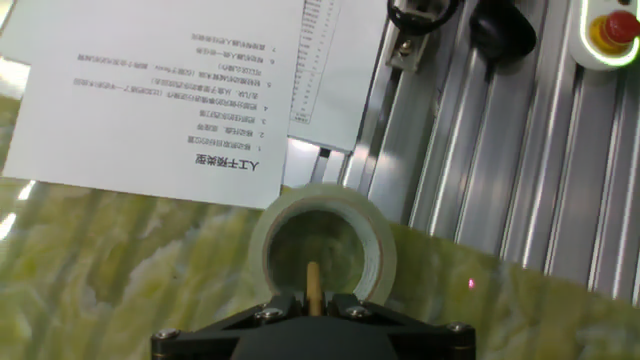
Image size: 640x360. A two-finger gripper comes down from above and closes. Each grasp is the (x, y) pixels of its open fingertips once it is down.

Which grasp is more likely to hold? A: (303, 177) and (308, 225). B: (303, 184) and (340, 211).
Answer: A

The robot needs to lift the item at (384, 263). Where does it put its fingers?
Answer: [[321, 175], [321, 221]]

